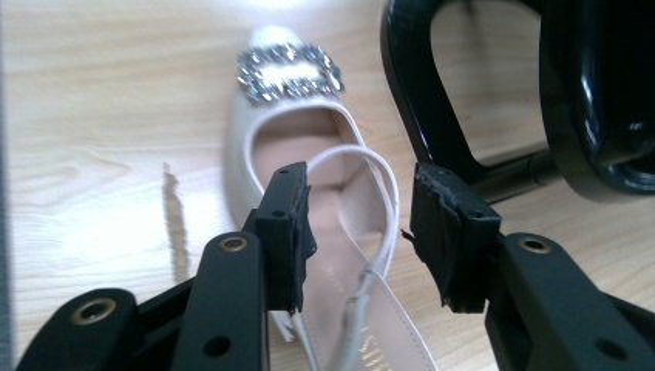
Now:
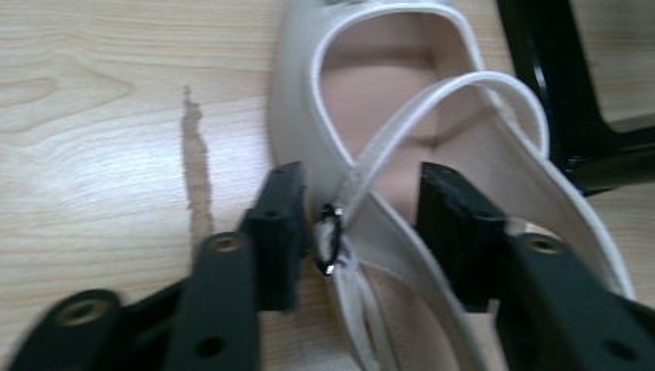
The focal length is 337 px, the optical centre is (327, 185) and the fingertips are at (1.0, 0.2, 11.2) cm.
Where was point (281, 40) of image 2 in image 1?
[230, 127]
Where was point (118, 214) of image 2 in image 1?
[120, 255]
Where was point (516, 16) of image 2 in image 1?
[401, 91]
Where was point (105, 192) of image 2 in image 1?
[111, 241]
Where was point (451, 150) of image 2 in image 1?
[350, 191]
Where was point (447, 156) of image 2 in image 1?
[348, 195]
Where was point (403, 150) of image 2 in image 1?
[322, 194]
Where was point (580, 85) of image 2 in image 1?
[453, 135]
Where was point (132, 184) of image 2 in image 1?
[129, 234]
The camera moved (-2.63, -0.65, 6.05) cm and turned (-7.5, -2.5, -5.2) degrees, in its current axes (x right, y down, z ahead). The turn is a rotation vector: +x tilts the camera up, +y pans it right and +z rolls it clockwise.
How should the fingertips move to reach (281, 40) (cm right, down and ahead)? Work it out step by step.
Same point in image 1: (230, 127)
Lens distortion: small
Corrected for the turn = (230, 127) rotated by (7.5, 2.5, 5.2) degrees = (251, 73)
Parallax in y = 73 - 40 = 33 px
Pixels from centre = 73 - 185 = -112 px
Depth = (focal length * move down - pixels from centre * move ahead) / parallax = (337 * (-0.65) - (-112) * 6.05) / 33 = (-219.05 - (-677.6)) / 33 = 458.55 / 33 = 13.9 cm
Right of the camera = (x - centre x) * depth / focal length = (281 - 327) * 13.9 / 337 = -1.9 cm
Down from the camera = (y - centre y) * depth / focal length = (40 - 185) * 13.9 / 337 = -6.0 cm
Offset = (right, down, depth) - fingertips = (-1.9, -6.0, 13.9) - (1.0, 0.2, 11.2) = (-2.9, -6.2, 2.7) cm
Between the fingers? no
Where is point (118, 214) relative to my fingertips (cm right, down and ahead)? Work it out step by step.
Same point in image 1: (120, 255)
Lens distortion: small, but there's too little parallax to triangulate reliably
Depth: about 12.2 cm
Right of the camera = (x - centre x) * depth / focal length = (118 - 327) * 12.2 / 337 = -7.6 cm
Down from the camera = (y - centre y) * depth / focal length = (214 - 185) * 12.2 / 337 = 1.0 cm
Offset = (right, down, depth) - fingertips = (-7.6, 1.0, 12.2) - (1.0, 0.2, 11.2) = (-8.6, 0.8, 1.0) cm
Between the fingers? no
